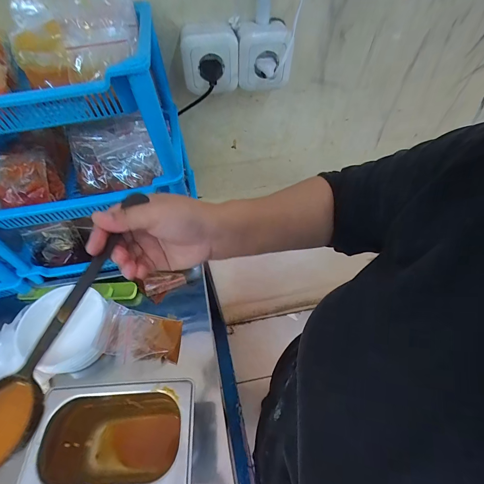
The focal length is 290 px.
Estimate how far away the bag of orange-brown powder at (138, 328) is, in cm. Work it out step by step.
Edge pixels: (101, 328), (180, 350)
Physical span ≈ 12.9 cm
Apparent span = √((180 - 101)² + (350 - 328)²) = 82 px
Depth = focal length · physical span / apparent span = 290 · 12.9 / 82 = 45.6 cm
